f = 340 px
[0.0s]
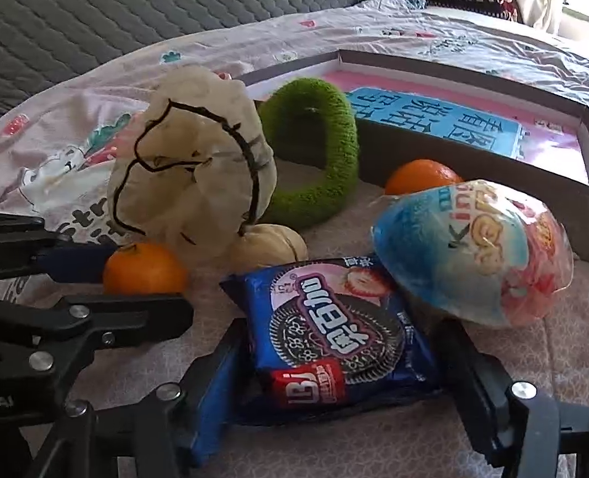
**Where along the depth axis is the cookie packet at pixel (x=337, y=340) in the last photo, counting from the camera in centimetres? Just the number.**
9.7

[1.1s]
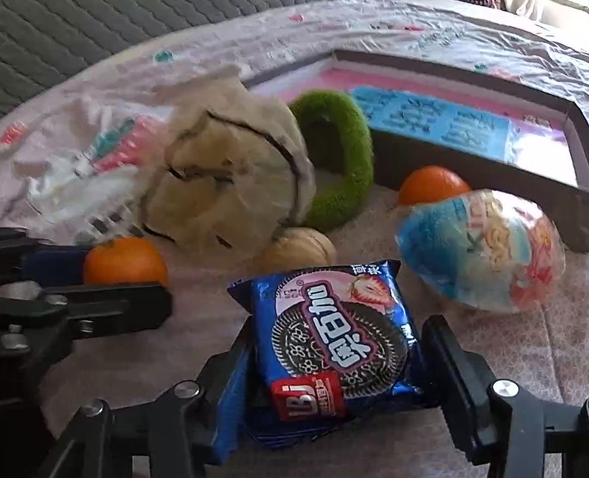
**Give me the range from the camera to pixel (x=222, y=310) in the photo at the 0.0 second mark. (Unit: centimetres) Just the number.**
13.4

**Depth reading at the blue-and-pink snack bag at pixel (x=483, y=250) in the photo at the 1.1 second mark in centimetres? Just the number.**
10.8

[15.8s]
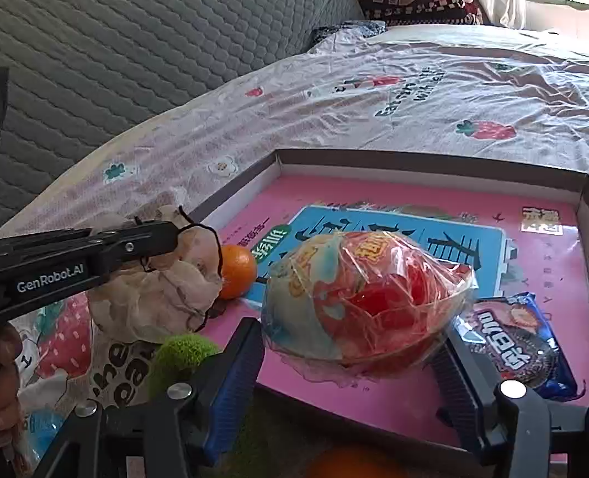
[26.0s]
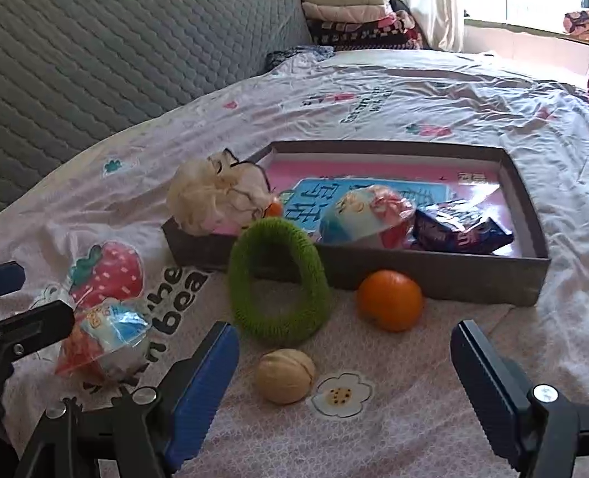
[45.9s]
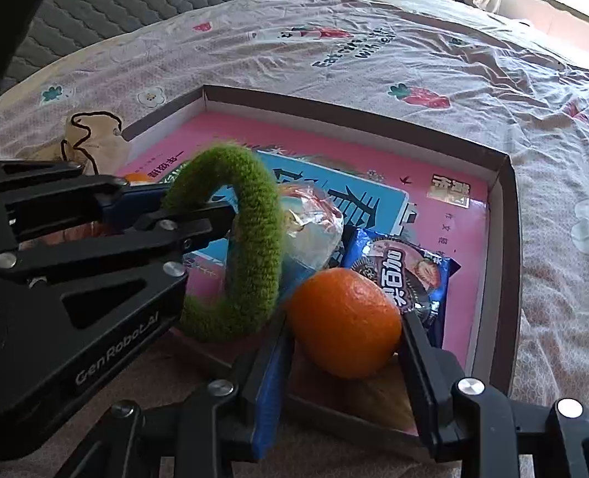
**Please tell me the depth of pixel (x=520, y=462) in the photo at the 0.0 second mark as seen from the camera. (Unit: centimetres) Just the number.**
4.3

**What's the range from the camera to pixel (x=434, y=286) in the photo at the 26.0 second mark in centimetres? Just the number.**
20.4

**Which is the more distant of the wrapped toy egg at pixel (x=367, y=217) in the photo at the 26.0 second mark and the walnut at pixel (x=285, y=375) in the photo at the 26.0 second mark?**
wrapped toy egg

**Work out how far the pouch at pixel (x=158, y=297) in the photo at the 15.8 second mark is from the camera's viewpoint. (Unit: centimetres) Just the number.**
16.4

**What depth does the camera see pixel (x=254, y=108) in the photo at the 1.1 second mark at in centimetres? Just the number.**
13.3

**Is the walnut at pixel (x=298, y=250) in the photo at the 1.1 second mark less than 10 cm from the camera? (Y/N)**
N

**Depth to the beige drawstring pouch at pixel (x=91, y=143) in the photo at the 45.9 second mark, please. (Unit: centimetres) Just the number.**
17.3

